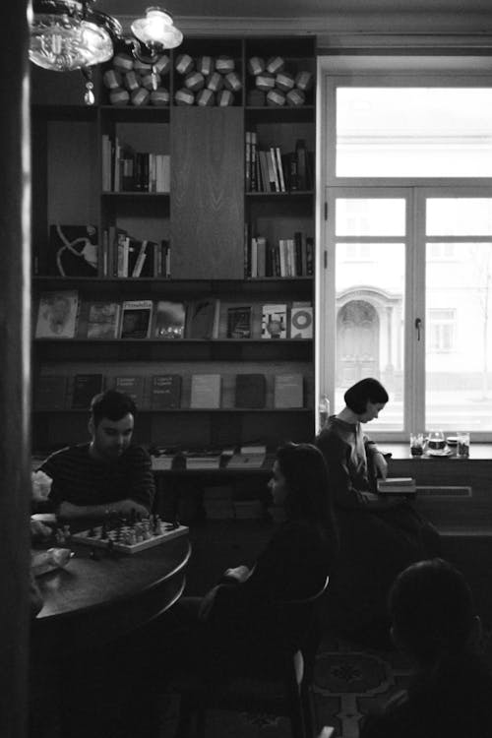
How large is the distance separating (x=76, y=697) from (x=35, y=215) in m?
3.17

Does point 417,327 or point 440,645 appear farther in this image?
point 417,327

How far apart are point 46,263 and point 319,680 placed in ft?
9.36

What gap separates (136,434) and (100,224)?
4.39ft

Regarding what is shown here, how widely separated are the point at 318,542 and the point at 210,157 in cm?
276

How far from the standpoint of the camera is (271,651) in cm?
208

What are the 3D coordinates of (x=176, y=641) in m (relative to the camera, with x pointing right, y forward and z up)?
(-0.21, 2.16, -0.84)

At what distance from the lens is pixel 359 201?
15.6 ft

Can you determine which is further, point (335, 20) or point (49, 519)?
point (335, 20)

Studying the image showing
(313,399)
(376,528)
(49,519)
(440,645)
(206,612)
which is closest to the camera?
(440,645)

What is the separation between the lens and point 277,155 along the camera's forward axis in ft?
14.0

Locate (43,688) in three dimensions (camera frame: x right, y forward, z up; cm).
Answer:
(-51, 178, -81)

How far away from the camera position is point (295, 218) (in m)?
4.55

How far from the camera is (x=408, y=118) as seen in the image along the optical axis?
474 centimetres

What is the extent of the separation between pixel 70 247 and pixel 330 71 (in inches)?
82.2

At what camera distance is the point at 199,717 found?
2223 millimetres

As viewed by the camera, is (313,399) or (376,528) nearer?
(376,528)

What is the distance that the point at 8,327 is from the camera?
17.5 inches

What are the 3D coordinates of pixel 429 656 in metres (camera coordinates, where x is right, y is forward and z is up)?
(0.36, 1.39, -0.57)

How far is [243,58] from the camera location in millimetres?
4156

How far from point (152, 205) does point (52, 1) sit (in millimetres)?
2384

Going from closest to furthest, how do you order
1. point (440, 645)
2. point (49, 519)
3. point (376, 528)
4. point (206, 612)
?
1. point (440, 645)
2. point (206, 612)
3. point (49, 519)
4. point (376, 528)

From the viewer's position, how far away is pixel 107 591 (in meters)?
1.95
